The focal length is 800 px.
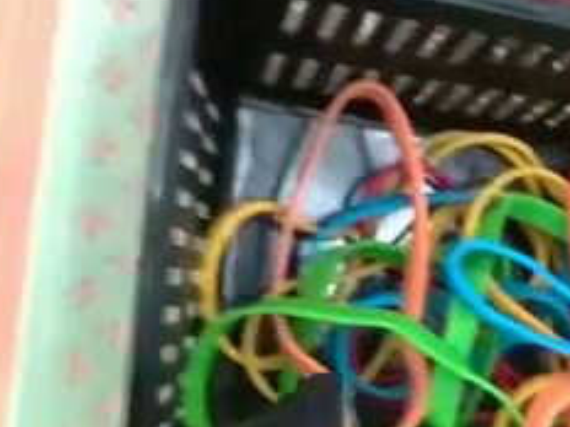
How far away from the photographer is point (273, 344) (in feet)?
0.574

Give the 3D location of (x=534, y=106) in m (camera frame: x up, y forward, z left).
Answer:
(0.025, 0.179, -0.057)

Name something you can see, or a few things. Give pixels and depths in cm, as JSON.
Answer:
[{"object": "black basket", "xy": [227, 192], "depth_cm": 18.0}]

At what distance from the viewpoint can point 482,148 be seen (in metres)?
0.192

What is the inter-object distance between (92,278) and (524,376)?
0.323 feet

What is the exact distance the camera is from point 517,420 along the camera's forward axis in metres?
0.161

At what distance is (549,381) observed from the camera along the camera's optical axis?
0.163 meters

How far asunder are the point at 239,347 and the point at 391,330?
0.033m

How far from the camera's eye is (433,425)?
16.1 cm

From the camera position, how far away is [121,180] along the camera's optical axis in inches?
7.24

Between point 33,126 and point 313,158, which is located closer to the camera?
point 313,158

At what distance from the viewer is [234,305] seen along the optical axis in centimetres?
17.2

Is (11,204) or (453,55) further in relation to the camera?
(11,204)

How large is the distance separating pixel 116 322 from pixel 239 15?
0.073m

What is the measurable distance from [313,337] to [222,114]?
52 mm

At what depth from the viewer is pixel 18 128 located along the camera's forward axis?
1.033 feet

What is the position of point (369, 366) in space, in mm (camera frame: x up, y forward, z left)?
(-33, 169, -18)
